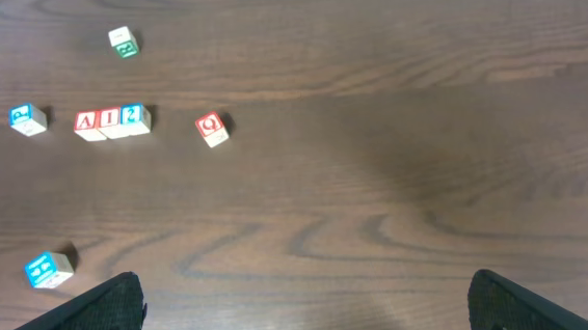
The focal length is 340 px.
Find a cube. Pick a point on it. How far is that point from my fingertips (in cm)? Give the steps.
Where the fingertips would meet: at (299, 297), depth ≈ 9.5 cm
Cube: at (27, 117), depth ≈ 46.5 cm
Ahead = object depth − fingertip depth = 46.5 − 9.5 = 37.0 cm
Right of the fingertips ≈ -38.0 cm
Down from the fingertips ≈ -11.3 cm
Straight-line distance = √(ahead² + right² + down²) = √(37.0² + (-38.0)² + (-11.3)²) = 54.2 cm
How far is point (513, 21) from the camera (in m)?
0.52
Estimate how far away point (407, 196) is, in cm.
42.7
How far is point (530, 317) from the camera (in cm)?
6.9
